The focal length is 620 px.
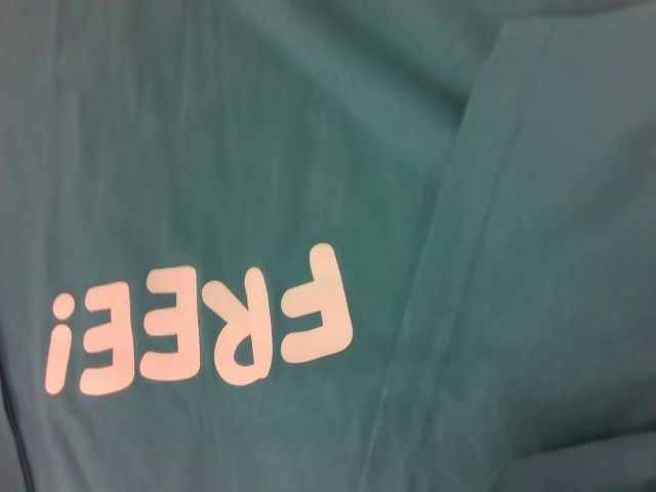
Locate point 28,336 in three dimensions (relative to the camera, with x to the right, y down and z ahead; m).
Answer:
(-0.166, 0.048, 0.341)

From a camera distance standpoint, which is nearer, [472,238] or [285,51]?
[472,238]

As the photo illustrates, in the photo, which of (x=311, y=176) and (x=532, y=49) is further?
(x=311, y=176)

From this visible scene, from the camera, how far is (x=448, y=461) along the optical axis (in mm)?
230

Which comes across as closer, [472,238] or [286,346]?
[472,238]

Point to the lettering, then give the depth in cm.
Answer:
(187, 333), 29.5 cm

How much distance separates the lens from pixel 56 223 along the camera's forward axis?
0.347 m

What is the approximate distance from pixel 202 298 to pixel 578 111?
0.181 metres

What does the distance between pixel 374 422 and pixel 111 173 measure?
19.6 centimetres

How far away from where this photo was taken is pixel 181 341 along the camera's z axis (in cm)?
29.5

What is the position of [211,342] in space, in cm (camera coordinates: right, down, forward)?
(-5.7, 4.3, 28.8)

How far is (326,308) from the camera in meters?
0.264

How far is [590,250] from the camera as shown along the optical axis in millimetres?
217

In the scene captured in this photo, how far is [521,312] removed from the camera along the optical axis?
8.93 inches

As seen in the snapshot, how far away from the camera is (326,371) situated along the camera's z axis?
0.259 m

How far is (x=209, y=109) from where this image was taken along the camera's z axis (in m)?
0.313

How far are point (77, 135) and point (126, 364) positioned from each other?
0.135 meters

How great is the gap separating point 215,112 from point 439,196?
0.421 feet
